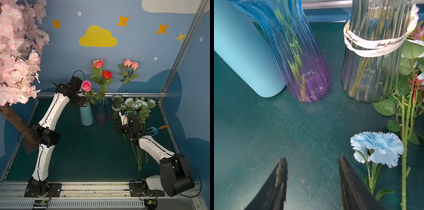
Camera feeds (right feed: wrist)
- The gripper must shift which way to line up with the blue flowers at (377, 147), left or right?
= right
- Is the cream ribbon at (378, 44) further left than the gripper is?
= No.
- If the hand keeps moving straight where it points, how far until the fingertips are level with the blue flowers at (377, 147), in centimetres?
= 6.1
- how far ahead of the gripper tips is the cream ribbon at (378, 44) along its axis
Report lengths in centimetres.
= 10.0
